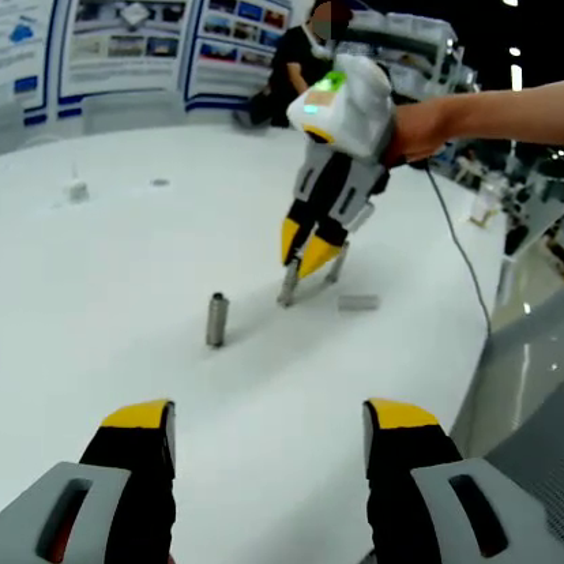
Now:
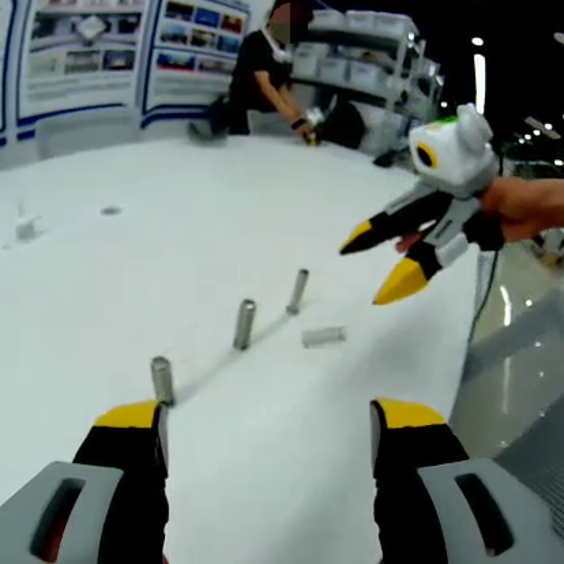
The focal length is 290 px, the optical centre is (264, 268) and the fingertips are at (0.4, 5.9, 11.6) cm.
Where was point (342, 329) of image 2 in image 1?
[376, 297]
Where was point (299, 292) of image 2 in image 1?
[338, 264]
